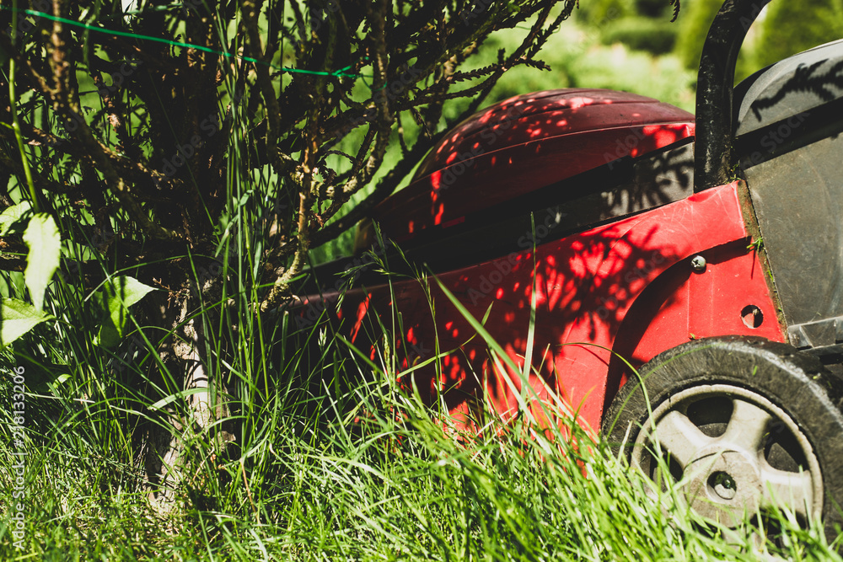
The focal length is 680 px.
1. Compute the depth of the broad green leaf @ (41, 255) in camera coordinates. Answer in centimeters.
Estimated at 49.7 cm.
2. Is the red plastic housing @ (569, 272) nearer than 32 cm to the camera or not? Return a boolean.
False
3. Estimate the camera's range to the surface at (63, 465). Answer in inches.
Maybe 26.0 in.
